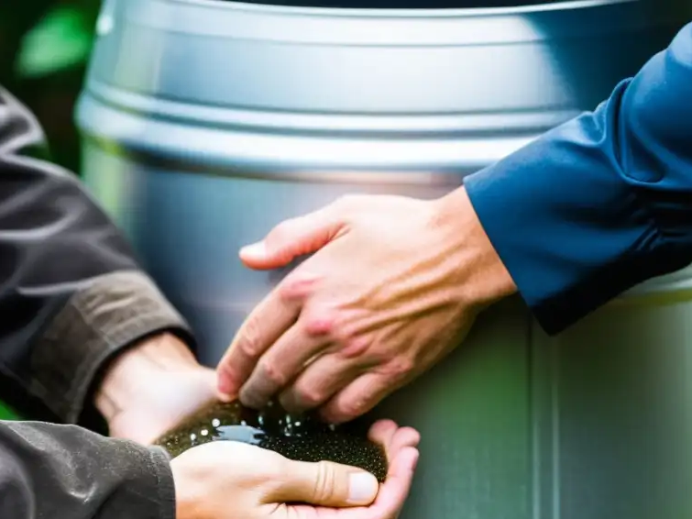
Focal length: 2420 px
Query: depth check: the green leaf at (x=55, y=43) vs pixel (x=480, y=56), which is farther
Result: the green leaf at (x=55, y=43)
Query: Guess how far pixel (x=581, y=400) is from the lens. A rough figure will do.
Result: 120 centimeters
Query: How far is the green leaf at (x=55, y=43) located from pixel (x=207, y=205)? A rough figure will do.
Result: 59 centimeters
Query: Camera distance of pixel (x=508, y=41)? A rough figure will do.
Result: 118 centimeters
Query: How far back from the lens is pixel (x=207, y=205)? A rough figure will do.
Result: 122 centimeters
Query: Please give distance of pixel (x=581, y=400) from pixel (x=508, y=41). A rough figure will do.
Result: 18 centimeters
